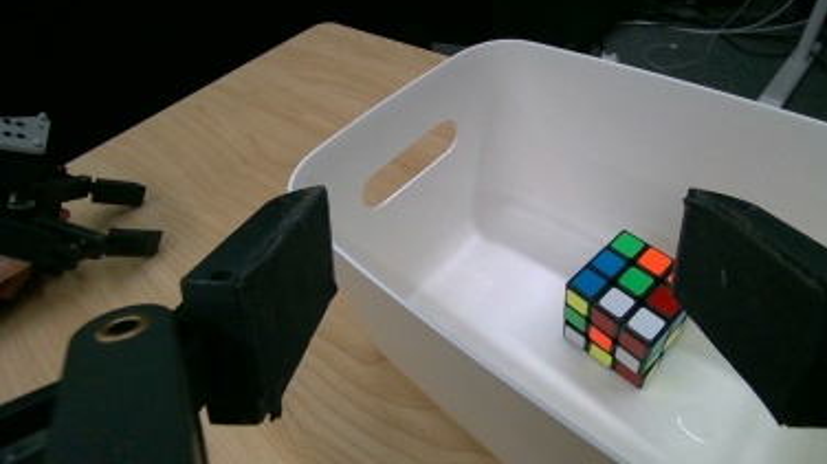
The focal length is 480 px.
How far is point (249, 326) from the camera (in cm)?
6.6
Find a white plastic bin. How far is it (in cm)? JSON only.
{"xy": [590, 137], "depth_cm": 31.1}
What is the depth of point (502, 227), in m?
0.383
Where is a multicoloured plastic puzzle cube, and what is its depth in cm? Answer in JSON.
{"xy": [623, 313], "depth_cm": 25.6}
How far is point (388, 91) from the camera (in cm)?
56.3
